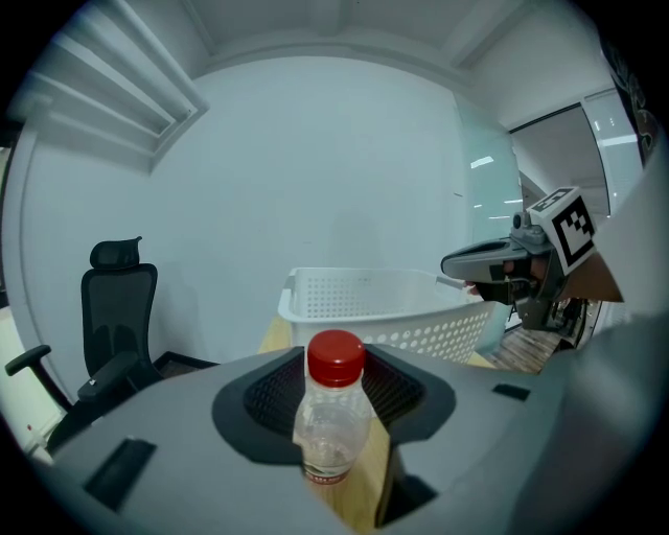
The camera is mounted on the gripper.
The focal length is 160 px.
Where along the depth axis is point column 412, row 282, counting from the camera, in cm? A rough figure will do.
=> 44 centimetres.
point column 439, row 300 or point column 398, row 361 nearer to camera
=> Point column 398, row 361.
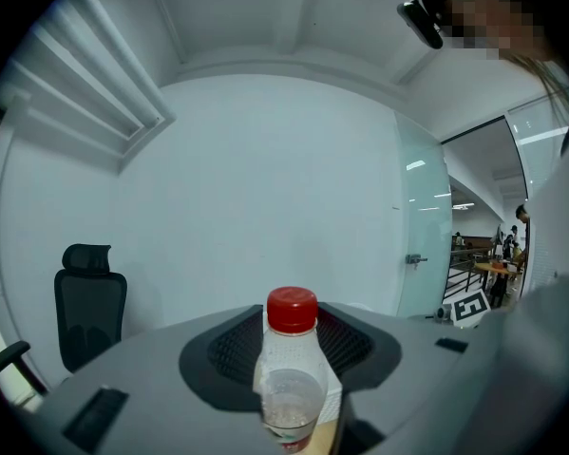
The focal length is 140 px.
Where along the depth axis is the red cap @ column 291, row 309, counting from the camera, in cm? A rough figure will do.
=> 8 centimetres.
